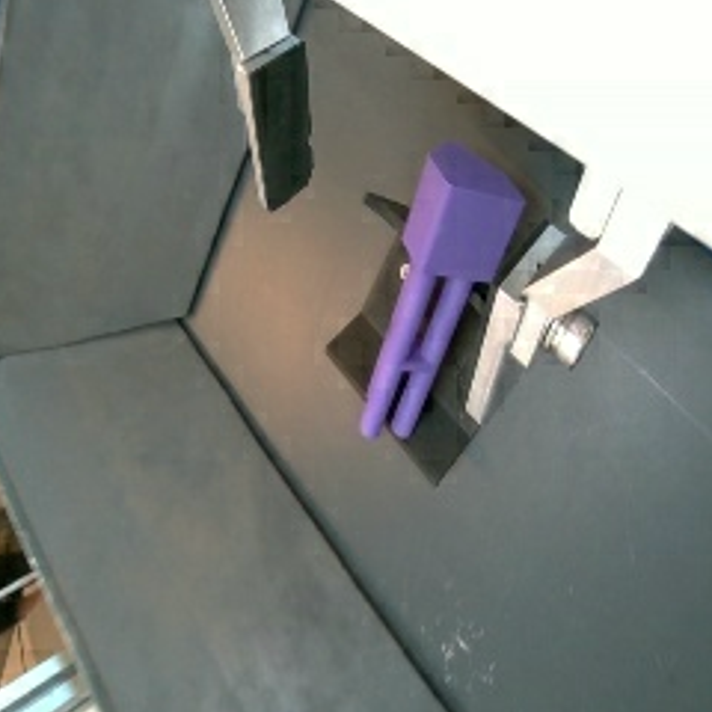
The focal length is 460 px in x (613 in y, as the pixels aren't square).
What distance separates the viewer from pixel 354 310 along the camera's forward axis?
1.318 feet

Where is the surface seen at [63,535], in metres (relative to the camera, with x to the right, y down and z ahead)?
(-0.273, 0.126, 0.425)

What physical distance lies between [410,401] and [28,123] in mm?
390

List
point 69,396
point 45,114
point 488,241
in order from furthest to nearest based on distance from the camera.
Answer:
1. point 69,396
2. point 45,114
3. point 488,241

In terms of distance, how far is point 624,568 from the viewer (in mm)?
308

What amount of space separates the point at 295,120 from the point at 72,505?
41.8 cm

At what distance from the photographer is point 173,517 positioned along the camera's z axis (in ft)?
1.413

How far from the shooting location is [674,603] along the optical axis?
295mm

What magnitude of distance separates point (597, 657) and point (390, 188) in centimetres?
30.2

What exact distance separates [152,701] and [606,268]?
42.4cm

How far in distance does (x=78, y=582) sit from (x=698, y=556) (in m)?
0.484

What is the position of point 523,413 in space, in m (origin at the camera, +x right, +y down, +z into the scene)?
(0.122, 0.032, 0.335)

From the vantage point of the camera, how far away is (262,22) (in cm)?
12.9

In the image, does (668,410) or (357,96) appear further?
(357,96)

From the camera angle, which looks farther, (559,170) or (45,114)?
(45,114)

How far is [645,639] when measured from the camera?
0.999 ft

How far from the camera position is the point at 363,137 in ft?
1.265

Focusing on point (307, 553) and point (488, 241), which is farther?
point (307, 553)

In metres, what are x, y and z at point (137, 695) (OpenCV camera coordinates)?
(-0.181, 0.212, 0.377)

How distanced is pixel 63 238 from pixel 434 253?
39.6 centimetres

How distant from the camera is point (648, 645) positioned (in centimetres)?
30.4

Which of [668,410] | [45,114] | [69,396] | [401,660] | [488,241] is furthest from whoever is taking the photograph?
[69,396]

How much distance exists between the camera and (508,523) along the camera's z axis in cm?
34.6
